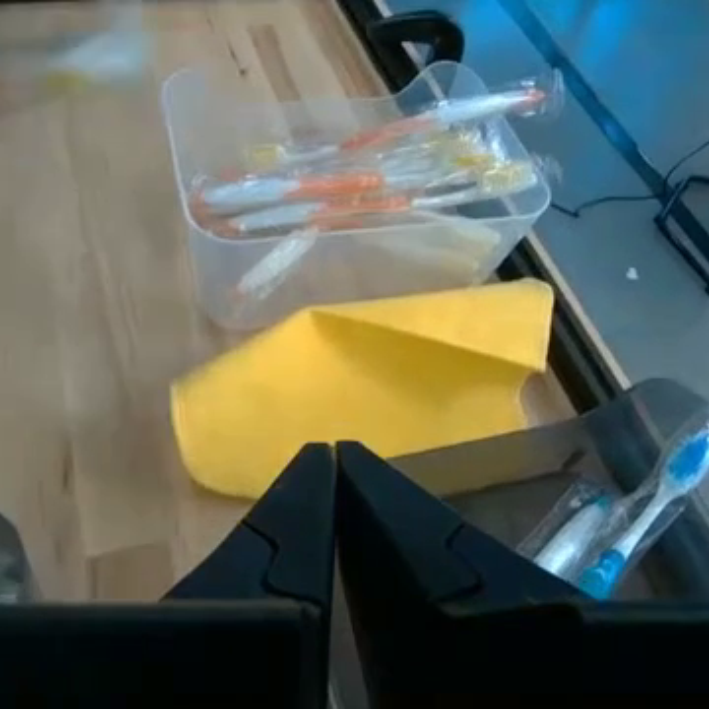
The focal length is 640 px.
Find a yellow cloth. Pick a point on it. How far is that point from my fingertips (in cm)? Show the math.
Where the fingertips would meet: pixel (341, 464), depth ≈ 10.9 cm
Yellow cloth: pixel (392, 373), depth ≈ 34.6 cm
Ahead = object depth - fingertip depth = 34.6 - 10.9 = 23.7 cm
Right of the fingertips ≈ 5.1 cm
Down from the fingertips ≈ -0.9 cm
Total distance = √(ahead² + right² + down²) = √(23.7² + 5.1² + (-0.9)²) = 24.3 cm
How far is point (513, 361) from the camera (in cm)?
33.1
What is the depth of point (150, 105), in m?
0.47
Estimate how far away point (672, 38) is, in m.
2.53
